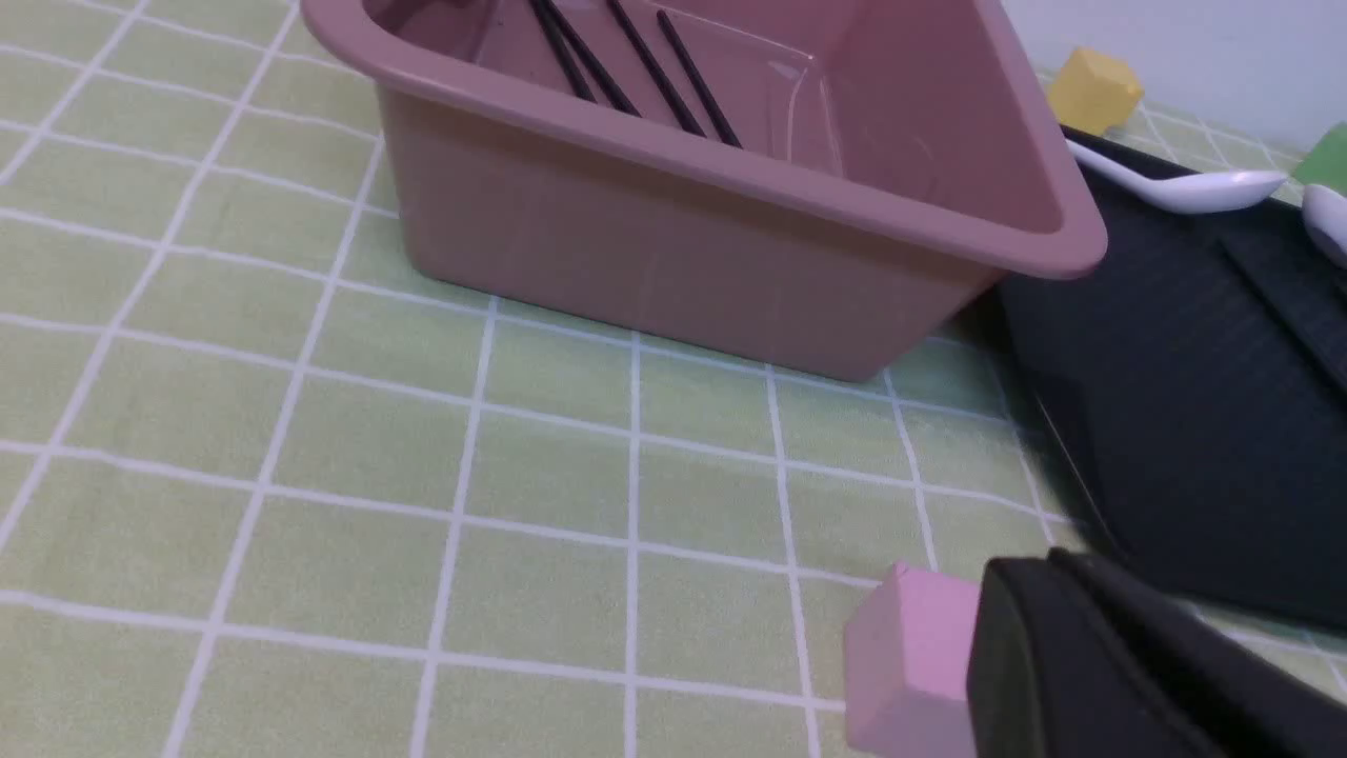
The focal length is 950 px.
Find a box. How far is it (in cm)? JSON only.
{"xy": [674, 242], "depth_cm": 27.5}
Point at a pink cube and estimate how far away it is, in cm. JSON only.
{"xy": [904, 663], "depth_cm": 22.6}
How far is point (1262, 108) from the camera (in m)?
0.634
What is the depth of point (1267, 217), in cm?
53.2
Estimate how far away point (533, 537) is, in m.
0.253
